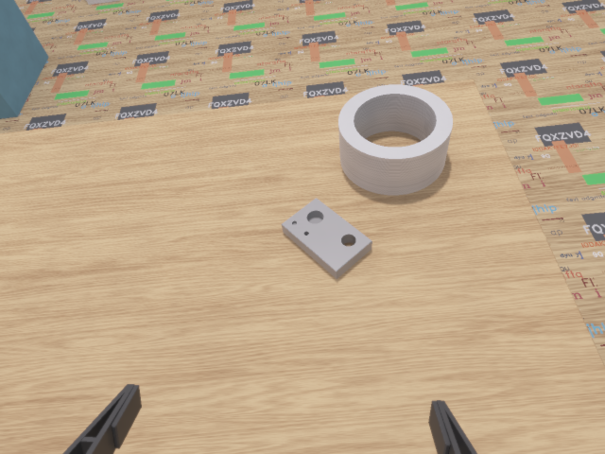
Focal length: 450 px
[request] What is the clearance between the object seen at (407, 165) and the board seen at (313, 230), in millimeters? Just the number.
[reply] 45
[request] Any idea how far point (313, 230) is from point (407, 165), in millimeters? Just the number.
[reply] 101
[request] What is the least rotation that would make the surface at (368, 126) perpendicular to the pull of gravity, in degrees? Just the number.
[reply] 90
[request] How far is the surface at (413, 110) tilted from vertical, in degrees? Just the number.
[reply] 0
